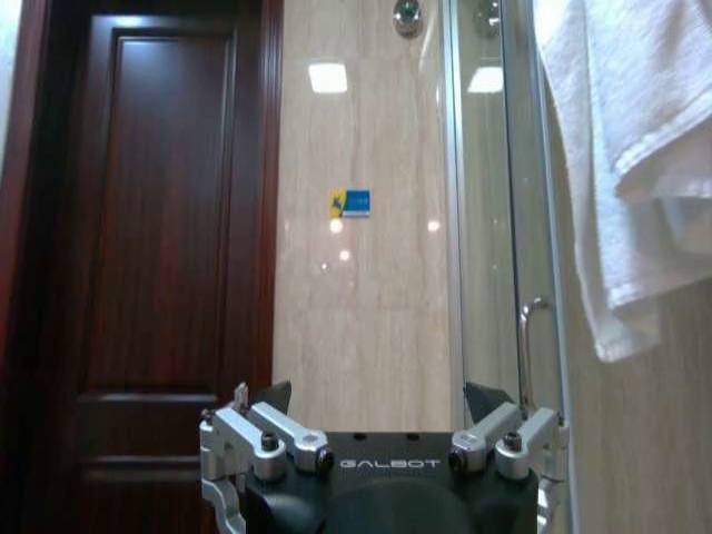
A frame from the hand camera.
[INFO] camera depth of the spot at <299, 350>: 96.4 cm.
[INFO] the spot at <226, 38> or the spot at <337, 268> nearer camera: The spot at <337, 268>.
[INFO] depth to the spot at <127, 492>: 99.3 cm.
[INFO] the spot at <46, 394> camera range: 103.5 cm.
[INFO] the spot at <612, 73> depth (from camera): 35.4 cm.
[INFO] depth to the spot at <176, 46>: 118.4 cm.
